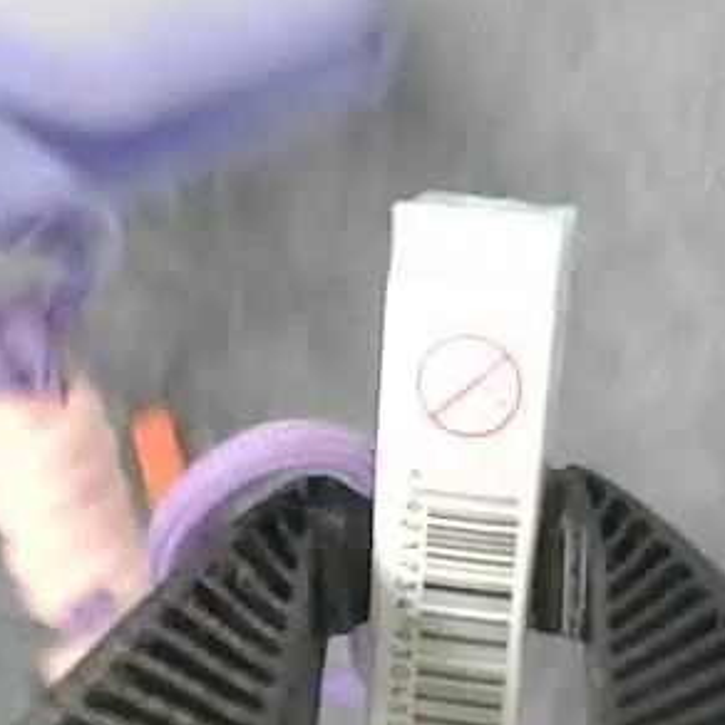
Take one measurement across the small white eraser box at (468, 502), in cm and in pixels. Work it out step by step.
Actual size ≈ 1.7 cm
Edge pixels: (377, 492), (537, 510)
Size in the image = sqrt((537 - 377)^2 + (510 - 492)^2) = 161 px
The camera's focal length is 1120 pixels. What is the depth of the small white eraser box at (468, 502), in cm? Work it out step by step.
Depth = focal length * actual size / size in the image = 1120 * 1.7 / 161 = 11.8 cm
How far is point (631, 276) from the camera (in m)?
0.293
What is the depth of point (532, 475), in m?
0.113
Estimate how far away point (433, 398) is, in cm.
11.1
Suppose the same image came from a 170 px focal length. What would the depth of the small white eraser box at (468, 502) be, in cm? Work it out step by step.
Depth = focal length * actual size / size in the image = 170 * 1.7 / 161 = 1.8 cm
